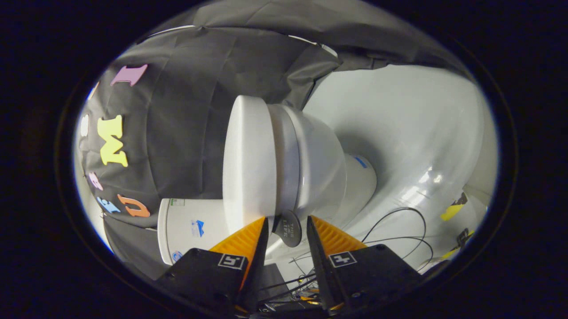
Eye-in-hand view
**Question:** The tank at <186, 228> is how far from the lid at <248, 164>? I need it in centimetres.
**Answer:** Best guess: 47.8 centimetres.

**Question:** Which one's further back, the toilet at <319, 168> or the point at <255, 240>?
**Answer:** That would be the toilet at <319, 168>.

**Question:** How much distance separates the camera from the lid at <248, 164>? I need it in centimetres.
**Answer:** 14.3 centimetres from the camera.

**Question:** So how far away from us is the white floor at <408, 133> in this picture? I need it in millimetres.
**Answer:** Approximately 321 millimetres.

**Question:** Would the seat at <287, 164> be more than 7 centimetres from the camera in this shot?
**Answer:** Yes

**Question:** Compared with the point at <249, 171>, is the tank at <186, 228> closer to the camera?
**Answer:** No

